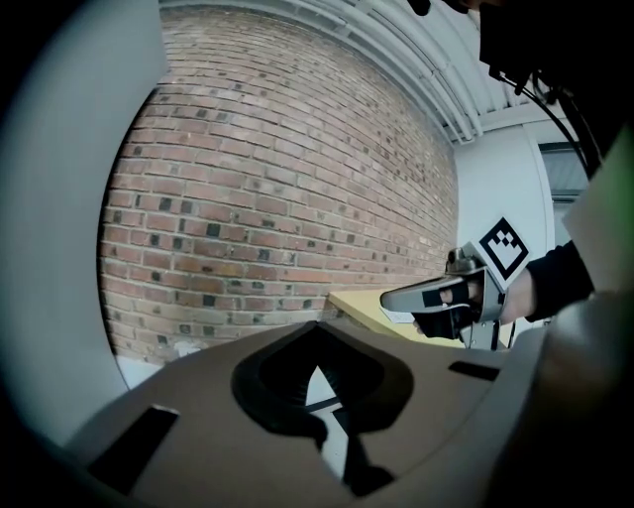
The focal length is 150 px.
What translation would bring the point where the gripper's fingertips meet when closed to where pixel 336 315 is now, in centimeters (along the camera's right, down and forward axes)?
(9.1, 24.7, 55.7)

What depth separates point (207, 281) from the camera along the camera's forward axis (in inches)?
16.77

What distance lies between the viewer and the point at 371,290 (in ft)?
2.49

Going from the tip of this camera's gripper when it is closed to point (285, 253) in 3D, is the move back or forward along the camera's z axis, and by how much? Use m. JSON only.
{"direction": "forward", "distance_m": 0.427}

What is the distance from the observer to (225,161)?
0.41m

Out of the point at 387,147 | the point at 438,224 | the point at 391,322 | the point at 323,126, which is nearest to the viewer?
the point at 391,322

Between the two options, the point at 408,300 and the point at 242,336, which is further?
the point at 242,336

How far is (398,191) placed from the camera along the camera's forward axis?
2.611 feet

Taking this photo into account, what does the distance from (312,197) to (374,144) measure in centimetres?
52.7

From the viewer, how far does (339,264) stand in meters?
0.65

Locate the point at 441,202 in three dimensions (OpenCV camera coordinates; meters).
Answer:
(1.169, -0.449, 1.110)

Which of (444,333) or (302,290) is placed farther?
(302,290)

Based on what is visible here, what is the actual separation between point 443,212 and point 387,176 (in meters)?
0.90

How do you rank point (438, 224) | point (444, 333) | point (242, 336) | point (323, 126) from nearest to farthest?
1. point (444, 333)
2. point (242, 336)
3. point (323, 126)
4. point (438, 224)

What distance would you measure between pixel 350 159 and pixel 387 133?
432mm

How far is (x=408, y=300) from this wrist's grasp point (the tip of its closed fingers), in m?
0.11

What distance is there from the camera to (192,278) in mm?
404

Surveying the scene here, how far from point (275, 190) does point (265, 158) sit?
0.12m

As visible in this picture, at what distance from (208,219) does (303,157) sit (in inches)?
16.37

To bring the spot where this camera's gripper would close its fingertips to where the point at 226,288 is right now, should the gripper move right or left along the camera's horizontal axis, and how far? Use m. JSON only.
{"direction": "left", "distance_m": 0.309}

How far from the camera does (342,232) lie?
25.15 inches

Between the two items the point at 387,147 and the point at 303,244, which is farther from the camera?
the point at 387,147

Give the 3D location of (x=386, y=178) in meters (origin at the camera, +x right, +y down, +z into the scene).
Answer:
(0.401, -0.410, 0.742)

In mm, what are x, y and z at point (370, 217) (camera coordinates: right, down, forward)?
(276, -166, 706)

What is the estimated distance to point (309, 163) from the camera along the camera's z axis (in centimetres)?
54.3

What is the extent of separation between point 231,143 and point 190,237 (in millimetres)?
347

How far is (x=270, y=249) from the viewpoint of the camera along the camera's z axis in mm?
514
